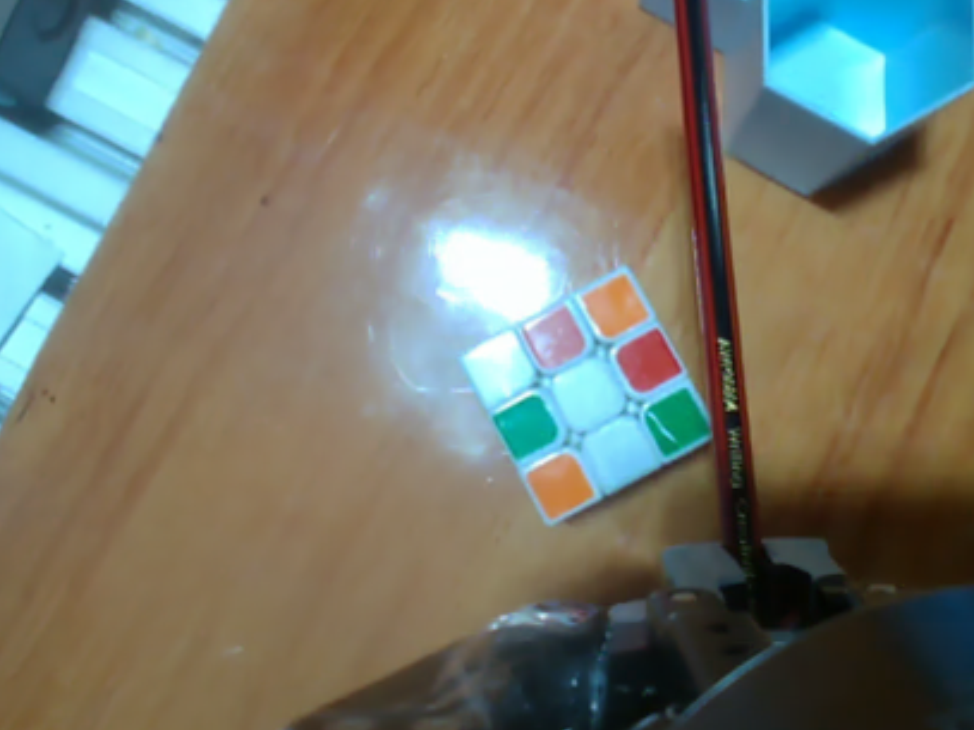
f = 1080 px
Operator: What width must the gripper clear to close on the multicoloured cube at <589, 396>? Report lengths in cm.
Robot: around 5.4 centimeters
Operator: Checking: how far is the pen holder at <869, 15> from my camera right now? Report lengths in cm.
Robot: around 33.8 centimeters
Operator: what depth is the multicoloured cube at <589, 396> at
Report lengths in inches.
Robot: around 11.8 inches
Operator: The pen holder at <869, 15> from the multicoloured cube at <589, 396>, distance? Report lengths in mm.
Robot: around 151 millimeters
